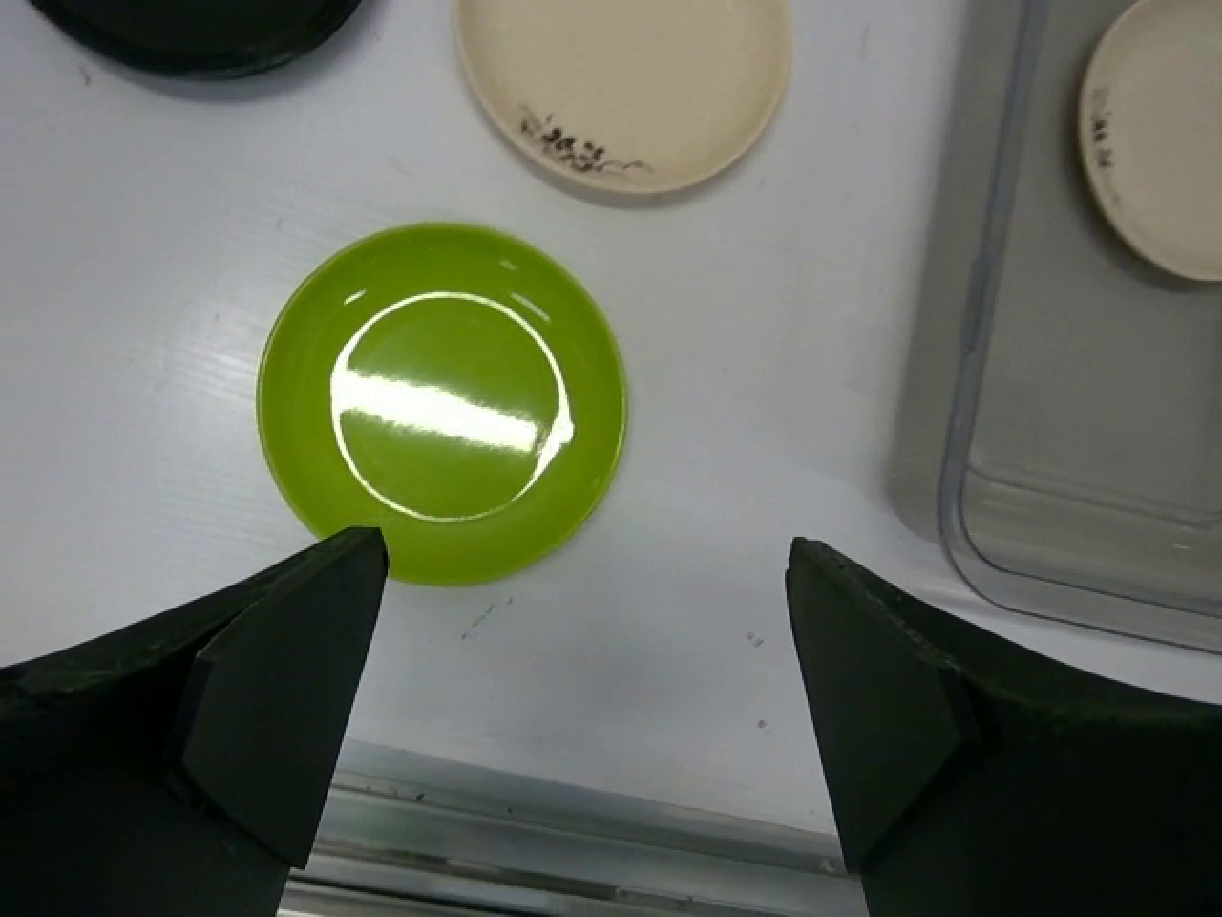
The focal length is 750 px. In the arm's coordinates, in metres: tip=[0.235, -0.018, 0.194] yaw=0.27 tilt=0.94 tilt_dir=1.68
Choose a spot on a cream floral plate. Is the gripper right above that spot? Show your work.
Cream floral plate: at (634, 96)
Where the gripper would land: (513, 520)
Offset right in the picture: about 0.052 m
Offset up in the picture: about 0.193 m
Picture right, in the arm's axes = (cos(yaw), sin(yaw)) = (cos(0.27), sin(0.27)) = (0.964, 0.267)
Picture up, in the arm's axes = (-sin(yaw), cos(yaw)) = (-0.267, 0.964)
Move = offset right * picture right + offset up * picture up = 0.052 * (0.964, 0.267) + 0.193 * (-0.267, 0.964) = (-0.001, 0.200) m
Goal = tip + move = (0.235, -0.018) + (-0.001, 0.200) = (0.234, 0.182) m
Length of the move = sqrt((-0.001)^2 + 0.200^2) = 0.200 m
Lined up (within 0.02 m)? 0.200 >= 0.02, so no
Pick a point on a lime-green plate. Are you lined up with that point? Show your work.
Lime-green plate: at (443, 396)
Where the gripper would land: (513, 520)
Offset right in the picture: about -0.031 m
Offset up in the picture: about 0.054 m
Picture right, in the arm's axes = (cos(yaw), sin(yaw)) = (cos(0.27), sin(0.27)) = (0.964, 0.267)
Picture up, in the arm's axes = (-sin(yaw), cos(yaw)) = (-0.267, 0.964)
Move = offset right * picture right + offset up * picture up = -0.031 * (0.964, 0.267) + 0.054 * (-0.267, 0.964) = (-0.044, 0.044) m
Goal = tip + move = (0.235, -0.018) + (-0.044, 0.044) = (0.191, 0.026) m
Length of the move = sqrt((-0.044)^2 + 0.044^2) = 0.062 m
Lined up (within 0.02 m)? 0.062 >= 0.02, so no
